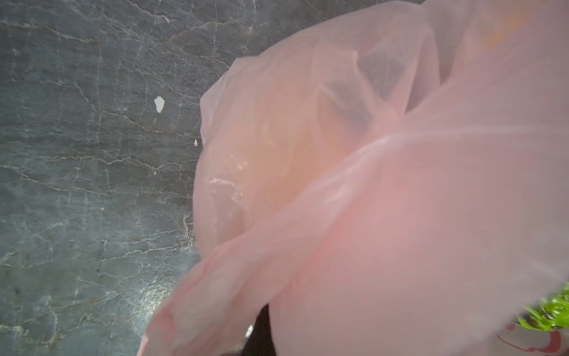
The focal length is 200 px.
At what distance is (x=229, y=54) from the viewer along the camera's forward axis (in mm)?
150

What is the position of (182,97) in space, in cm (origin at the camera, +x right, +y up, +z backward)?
(-7.3, 4.8, -14.2)

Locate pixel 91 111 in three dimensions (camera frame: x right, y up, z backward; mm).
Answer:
(-126, 35, -130)

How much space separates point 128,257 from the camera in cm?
13.1

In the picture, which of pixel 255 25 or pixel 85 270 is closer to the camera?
pixel 85 270

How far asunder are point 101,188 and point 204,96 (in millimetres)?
87

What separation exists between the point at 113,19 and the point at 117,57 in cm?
2.5

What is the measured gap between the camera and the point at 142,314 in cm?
13.1

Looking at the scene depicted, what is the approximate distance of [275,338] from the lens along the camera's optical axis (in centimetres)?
6.2

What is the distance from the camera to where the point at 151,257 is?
0.438 ft

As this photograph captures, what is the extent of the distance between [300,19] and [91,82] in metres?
0.156

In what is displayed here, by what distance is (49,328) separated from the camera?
0.394 ft

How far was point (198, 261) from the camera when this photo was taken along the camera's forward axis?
13.9cm

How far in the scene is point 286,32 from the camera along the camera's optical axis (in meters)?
0.160

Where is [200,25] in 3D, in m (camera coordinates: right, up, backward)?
(-0.062, 0.099, -0.147)

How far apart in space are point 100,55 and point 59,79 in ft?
0.089

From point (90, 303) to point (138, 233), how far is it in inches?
1.85

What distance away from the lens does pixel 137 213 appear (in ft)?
0.436

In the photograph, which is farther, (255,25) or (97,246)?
(255,25)

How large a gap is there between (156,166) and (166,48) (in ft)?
0.258
